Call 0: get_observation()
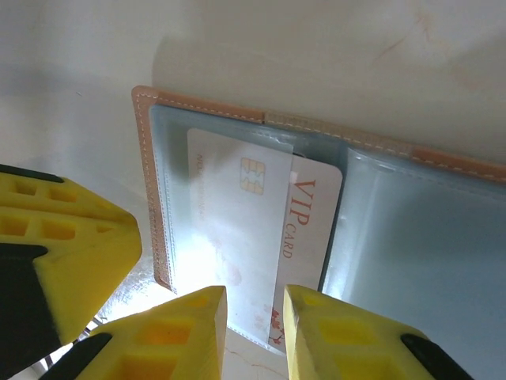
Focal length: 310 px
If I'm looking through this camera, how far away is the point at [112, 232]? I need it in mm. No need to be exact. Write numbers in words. one hundred six millimetres
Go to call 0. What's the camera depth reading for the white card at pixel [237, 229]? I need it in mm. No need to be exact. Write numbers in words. one hundred thirteen millimetres
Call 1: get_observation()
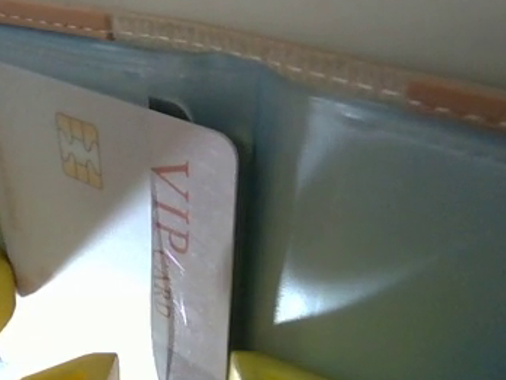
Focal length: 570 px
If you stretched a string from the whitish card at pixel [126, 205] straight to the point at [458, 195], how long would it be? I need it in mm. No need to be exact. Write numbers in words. forty-six millimetres
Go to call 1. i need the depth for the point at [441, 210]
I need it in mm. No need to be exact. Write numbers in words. sixty-six millimetres
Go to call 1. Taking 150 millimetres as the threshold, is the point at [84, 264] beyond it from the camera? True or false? false
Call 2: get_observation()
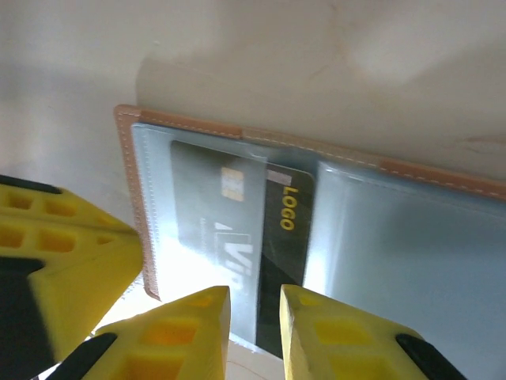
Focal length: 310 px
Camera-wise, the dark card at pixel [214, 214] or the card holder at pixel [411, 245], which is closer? the card holder
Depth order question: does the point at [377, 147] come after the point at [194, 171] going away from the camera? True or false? false
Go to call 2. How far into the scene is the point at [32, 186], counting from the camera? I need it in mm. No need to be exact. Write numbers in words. one hundred fourteen millimetres
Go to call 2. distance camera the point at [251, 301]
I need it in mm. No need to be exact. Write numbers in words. one hundred twenty-six millimetres
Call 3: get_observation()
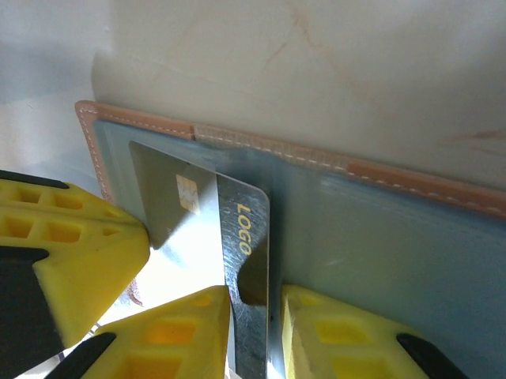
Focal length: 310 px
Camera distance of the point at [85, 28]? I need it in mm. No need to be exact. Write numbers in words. ninety-seven millimetres
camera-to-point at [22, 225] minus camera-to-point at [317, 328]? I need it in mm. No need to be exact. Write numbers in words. twenty-seven millimetres
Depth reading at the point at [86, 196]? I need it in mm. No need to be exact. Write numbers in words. one hundred twenty-one millimetres
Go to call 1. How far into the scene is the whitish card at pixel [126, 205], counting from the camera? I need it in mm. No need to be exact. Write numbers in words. eighty-five millimetres
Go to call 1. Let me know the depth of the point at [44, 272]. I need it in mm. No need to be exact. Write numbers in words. one hundred eight millimetres
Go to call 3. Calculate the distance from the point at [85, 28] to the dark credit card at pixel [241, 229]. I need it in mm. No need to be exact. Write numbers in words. eighty millimetres
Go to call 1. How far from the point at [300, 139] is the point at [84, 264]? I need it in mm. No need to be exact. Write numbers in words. forty-nine millimetres
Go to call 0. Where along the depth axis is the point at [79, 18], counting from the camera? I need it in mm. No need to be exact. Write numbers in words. one hundred twenty-seven millimetres
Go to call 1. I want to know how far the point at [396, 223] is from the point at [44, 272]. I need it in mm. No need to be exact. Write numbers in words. seventy millimetres
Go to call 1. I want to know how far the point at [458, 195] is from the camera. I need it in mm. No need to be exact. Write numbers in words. sixty-five millimetres
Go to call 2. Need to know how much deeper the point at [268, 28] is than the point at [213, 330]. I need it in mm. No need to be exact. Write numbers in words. twenty-one millimetres
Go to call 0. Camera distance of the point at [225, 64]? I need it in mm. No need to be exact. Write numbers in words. ninety-nine millimetres
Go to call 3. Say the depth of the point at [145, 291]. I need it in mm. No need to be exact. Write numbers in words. one hundred forty-nine millimetres
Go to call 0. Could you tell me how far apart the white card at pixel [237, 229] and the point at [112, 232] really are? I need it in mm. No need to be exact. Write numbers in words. forty-three millimetres
